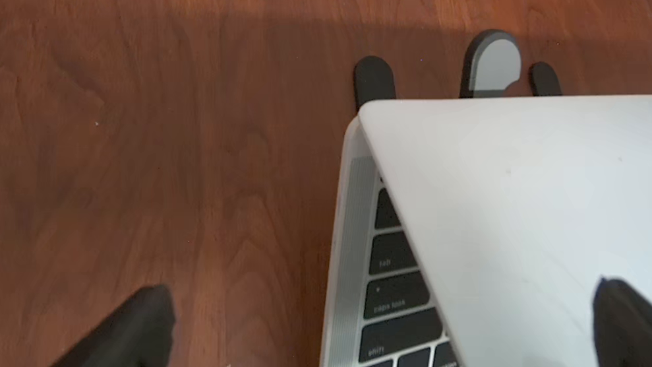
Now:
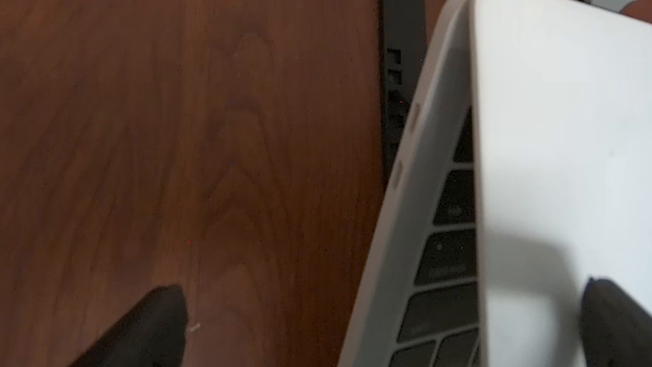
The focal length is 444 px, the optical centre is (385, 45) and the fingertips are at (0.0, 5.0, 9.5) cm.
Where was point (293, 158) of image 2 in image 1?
[292, 227]
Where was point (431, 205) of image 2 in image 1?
[364, 260]
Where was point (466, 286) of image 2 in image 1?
[410, 315]
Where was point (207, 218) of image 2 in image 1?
[230, 283]
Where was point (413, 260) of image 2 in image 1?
[359, 300]
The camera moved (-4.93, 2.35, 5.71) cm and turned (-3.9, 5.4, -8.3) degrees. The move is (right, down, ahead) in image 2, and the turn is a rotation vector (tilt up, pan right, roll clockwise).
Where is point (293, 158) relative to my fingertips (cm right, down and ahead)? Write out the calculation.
Same point in image 1: (292, 227)
Lens distortion: small
With the camera's turn undone = (292, 227) rotated by (3.9, -5.4, 8.3) degrees = (227, 179)
Parallax in x = 227 - 293 = -66 px
Pixels from centre = 227 - 385 = -158 px
Depth = (focal length · move right - pixels from centre · move ahead) / parallax = (444 · (-4.93) - (-158) · 5.71) / (-66) = (-2188.92 - (-902.18)) / (-66) = -1286.74 / (-66) = 19.5 cm
Right of the camera ≈ -4.1 cm
Down from the camera ≈ 4.6 cm
From the fingertips = (right, down, depth) - fingertips = (-4.1, 4.6, 19.5) - (0.0, 5.0, 9.5) = (-4.1, -0.4, 10.0) cm
Between the fingers? no
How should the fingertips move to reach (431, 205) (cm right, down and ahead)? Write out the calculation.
Same point in image 1: (364, 260)
Lens distortion: small
With the camera's turn undone = (364, 260) rotated by (3.9, -5.4, 8.3) degrees = (295, 218)
Parallax in x = 295 - 431 = -136 px
Pixels from centre = 295 - 385 = -90 px
Depth = (focal length · move right - pixels from centre · move ahead) / parallax = (444 · (-4.93) - (-90) · 5.71) / (-136) = (-2188.92 - (-513.9)) / (-136) = -1675.02 / (-136) = 12.3 cm
Right of the camera ≈ 1.3 cm
Down from the camera ≈ 4.2 cm
From the fingertips = (right, down, depth) - fingertips = (1.3, 4.2, 12.3) - (0.0, 5.0, 9.5) = (1.3, -0.8, 2.8) cm
Between the fingers? no
